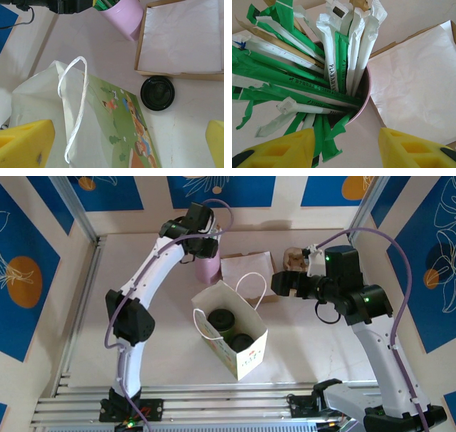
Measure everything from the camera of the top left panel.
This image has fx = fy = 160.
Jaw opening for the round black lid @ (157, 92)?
9.0 cm
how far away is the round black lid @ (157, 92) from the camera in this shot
41.2 cm
